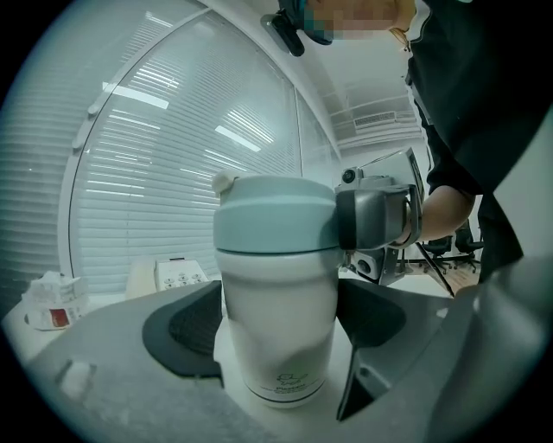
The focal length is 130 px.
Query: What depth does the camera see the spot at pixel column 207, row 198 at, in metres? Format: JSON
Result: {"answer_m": 0.410}
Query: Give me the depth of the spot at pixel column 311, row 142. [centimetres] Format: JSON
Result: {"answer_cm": 121.9}
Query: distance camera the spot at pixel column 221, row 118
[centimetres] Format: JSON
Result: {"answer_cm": 43.7}
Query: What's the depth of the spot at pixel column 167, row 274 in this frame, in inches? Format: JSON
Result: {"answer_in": 8.4}
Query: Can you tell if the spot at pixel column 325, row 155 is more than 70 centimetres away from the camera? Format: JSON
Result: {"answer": true}
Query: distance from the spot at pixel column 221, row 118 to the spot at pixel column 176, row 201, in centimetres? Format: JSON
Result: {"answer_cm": 38.6}
